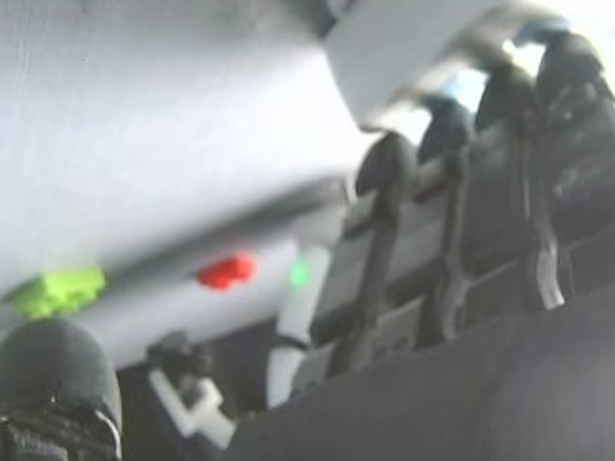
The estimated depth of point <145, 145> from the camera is 0.186 meters.
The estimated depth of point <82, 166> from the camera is 0.181 meters.
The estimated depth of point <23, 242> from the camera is 0.213 meters.
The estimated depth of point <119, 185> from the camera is 0.206 meters.
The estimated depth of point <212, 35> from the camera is 0.148 meters.
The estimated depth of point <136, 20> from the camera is 0.130 meters.
